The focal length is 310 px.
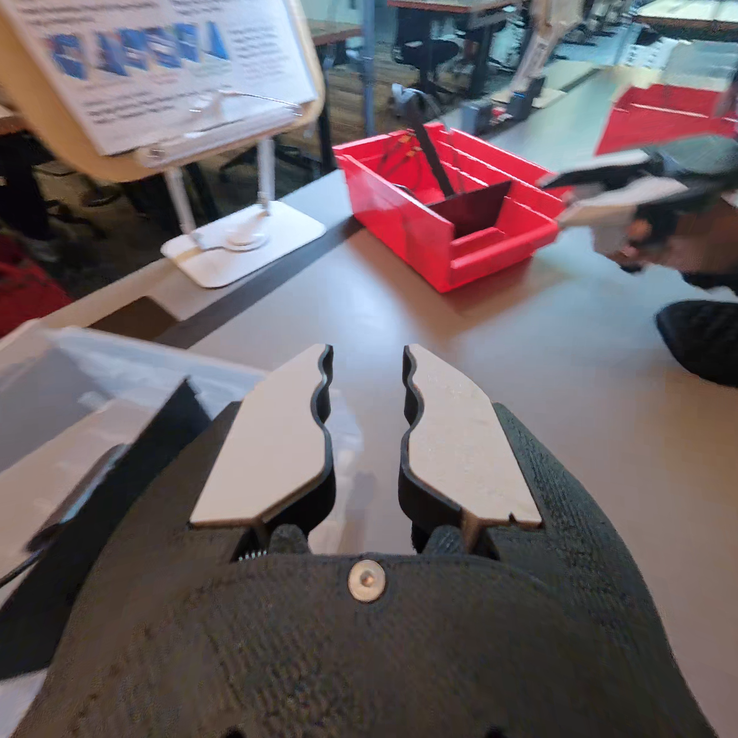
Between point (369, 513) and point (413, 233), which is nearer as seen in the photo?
point (369, 513)

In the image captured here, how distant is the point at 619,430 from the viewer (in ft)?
1.01

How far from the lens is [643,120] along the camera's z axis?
58.7 cm

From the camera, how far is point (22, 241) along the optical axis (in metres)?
1.56

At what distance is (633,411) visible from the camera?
0.32 meters

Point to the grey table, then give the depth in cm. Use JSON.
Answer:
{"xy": [519, 379], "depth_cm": 34.5}

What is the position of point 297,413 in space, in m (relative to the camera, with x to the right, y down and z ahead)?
(-0.021, 0.013, 0.089)

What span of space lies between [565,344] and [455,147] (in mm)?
399

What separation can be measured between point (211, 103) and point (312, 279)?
0.22 meters

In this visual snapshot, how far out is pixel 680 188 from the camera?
0.26m

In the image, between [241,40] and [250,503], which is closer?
[250,503]

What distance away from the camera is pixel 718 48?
959mm

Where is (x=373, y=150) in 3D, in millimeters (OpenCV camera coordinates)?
(8, -362, 513)

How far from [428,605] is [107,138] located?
0.46 metres

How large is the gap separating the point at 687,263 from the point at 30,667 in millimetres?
597

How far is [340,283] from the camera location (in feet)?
1.47

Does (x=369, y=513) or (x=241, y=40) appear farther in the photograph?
(x=241, y=40)

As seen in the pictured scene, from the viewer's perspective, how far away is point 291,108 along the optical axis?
0.40 metres
